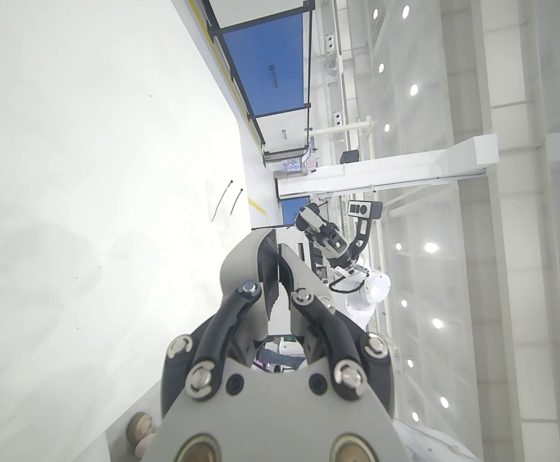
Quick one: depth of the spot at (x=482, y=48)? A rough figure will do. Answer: Roughly 263 cm.
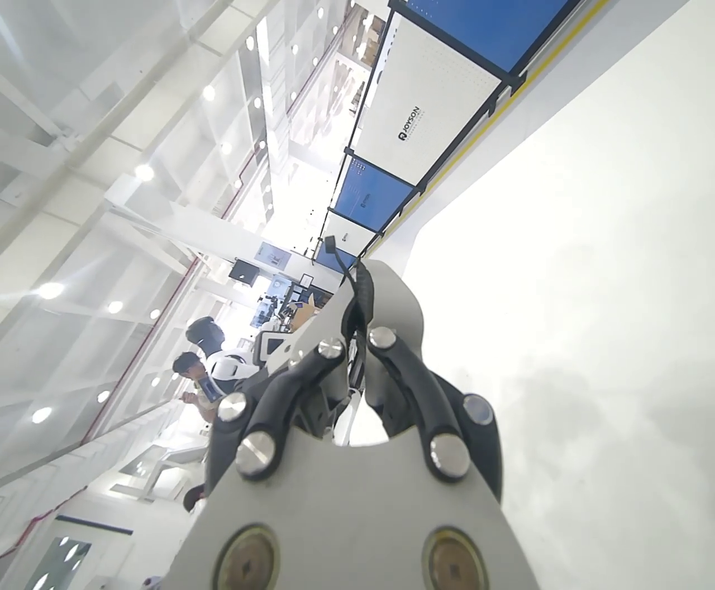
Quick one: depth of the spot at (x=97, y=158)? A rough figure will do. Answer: Roughly 261 cm.
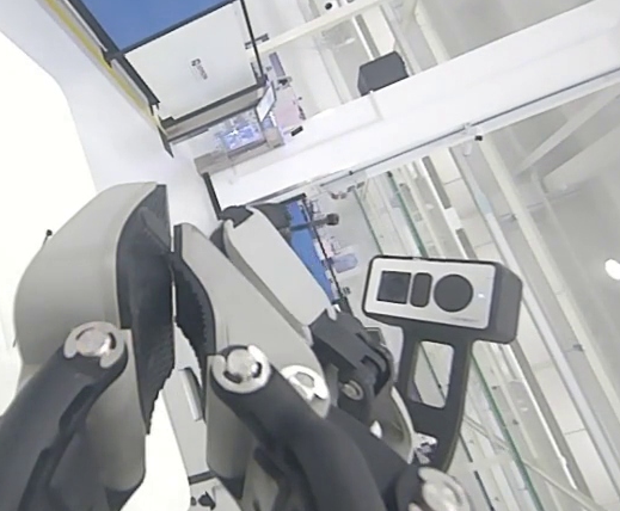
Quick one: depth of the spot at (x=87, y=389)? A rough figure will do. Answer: Roughly 8 cm.
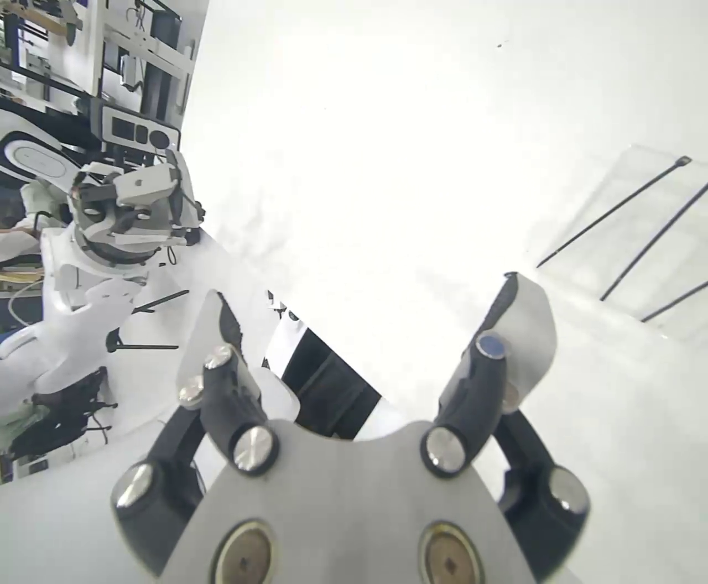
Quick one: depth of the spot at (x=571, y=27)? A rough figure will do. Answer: Roughly 19 cm.
